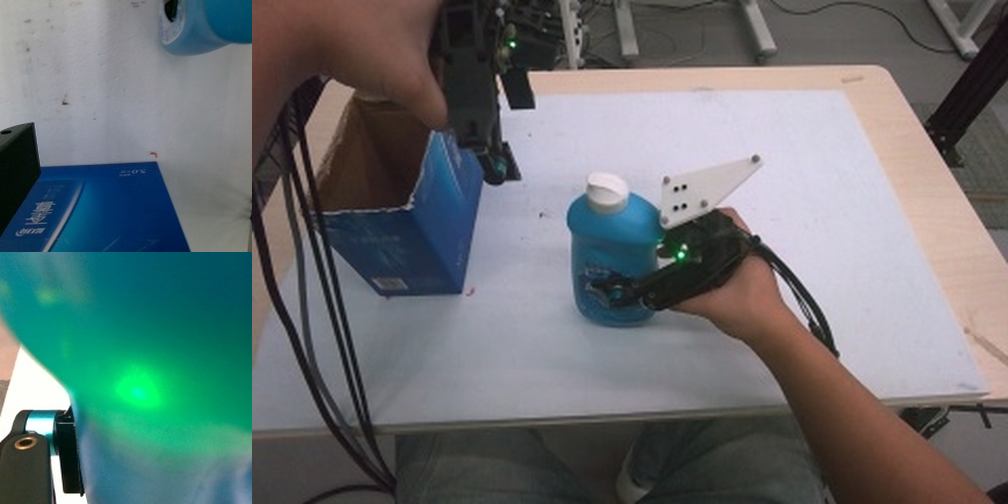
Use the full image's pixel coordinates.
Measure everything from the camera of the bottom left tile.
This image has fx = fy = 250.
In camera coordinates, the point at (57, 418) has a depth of 3 in.
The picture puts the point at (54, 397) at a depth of 9 in.
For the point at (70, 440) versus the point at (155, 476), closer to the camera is the point at (155, 476).
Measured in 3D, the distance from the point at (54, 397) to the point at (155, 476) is 7 in.
